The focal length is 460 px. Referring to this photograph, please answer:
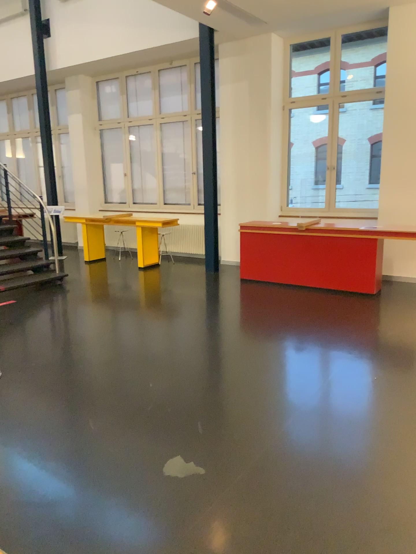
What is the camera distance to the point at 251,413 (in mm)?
3096

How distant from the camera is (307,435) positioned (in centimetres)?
281

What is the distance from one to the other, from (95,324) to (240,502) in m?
3.12

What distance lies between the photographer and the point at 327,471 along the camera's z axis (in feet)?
8.09

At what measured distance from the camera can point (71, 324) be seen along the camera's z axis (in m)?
4.99

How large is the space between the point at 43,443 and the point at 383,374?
8.31ft

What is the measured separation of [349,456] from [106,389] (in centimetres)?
181

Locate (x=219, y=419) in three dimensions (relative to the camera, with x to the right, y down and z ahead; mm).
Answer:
(77, 980, 3025)

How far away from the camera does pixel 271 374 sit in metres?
3.69

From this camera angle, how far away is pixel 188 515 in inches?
85.7

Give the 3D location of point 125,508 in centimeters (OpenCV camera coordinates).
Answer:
(-39, 115, 223)

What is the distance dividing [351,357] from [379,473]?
162 centimetres

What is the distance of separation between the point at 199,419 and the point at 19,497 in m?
1.16

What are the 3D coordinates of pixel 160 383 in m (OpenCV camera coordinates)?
(-0.36, 0.88, 3.59)

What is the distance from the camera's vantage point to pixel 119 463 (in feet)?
8.47

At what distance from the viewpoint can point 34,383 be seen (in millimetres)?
3617

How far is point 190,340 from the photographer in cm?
450
